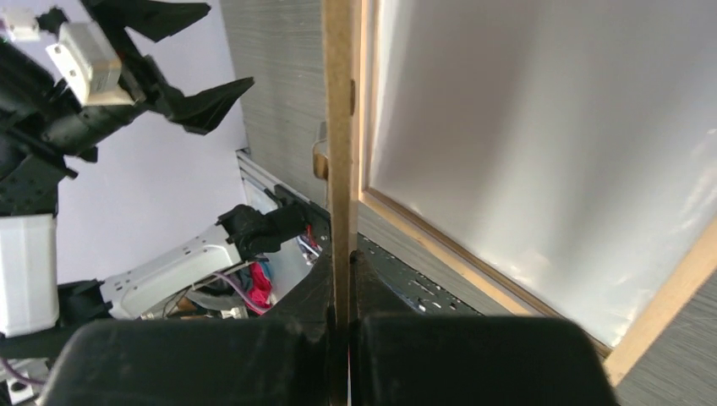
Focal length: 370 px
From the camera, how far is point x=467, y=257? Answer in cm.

~38.1 centimeters

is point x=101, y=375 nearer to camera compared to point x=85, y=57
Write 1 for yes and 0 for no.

1

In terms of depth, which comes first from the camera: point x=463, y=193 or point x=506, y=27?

point x=506, y=27

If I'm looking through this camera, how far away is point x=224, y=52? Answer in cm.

~77.9 centimeters

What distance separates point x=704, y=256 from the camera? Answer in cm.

~22.0 centimeters

